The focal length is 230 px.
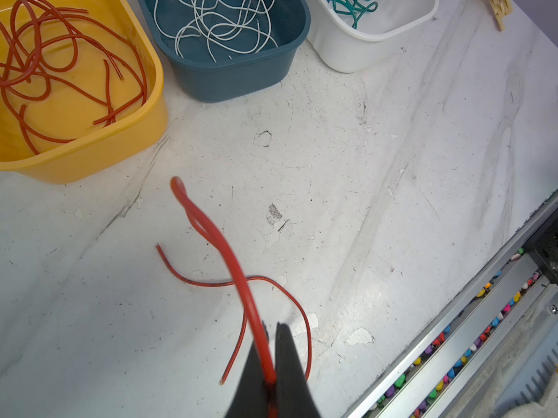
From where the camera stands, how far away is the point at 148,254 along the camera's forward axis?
22.9cm

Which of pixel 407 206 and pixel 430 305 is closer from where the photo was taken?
pixel 430 305

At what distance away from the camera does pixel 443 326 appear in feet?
0.868

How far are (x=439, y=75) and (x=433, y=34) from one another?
7.5 cm

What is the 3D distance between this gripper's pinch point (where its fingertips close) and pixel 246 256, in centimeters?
15.3

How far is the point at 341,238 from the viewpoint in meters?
0.266

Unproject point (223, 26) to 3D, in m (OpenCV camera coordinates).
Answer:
(-0.074, -0.226, 0.307)

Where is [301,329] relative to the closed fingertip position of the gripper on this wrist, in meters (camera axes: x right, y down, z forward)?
(0.025, 0.062, 0.142)

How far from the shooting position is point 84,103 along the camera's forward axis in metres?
0.250

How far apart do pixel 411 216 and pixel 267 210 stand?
17.5 cm

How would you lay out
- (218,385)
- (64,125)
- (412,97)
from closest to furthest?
(218,385)
(64,125)
(412,97)

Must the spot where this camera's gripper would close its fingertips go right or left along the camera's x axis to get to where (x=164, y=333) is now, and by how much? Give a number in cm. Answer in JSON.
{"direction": "left", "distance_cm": 10.2}

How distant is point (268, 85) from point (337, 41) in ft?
0.307

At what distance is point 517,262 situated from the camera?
11.91 inches

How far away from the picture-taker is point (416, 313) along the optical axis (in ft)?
0.854

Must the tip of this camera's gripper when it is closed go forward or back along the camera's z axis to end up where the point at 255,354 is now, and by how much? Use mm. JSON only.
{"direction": "back", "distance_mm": 21}

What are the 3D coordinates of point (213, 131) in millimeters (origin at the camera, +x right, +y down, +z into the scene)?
(-77, -84, 271)

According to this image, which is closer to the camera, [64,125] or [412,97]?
[64,125]

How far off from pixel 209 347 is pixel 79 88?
11.47 inches

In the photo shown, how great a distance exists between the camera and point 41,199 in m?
0.224

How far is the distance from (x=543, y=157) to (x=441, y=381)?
335mm

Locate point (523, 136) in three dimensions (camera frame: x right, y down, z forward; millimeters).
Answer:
(360, -101, 354)

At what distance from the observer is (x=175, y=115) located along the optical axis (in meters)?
0.268

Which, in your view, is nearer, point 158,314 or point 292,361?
point 292,361

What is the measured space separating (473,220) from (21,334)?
48.4cm

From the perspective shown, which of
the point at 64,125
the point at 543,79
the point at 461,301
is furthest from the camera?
the point at 543,79

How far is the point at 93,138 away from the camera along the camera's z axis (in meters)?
0.182
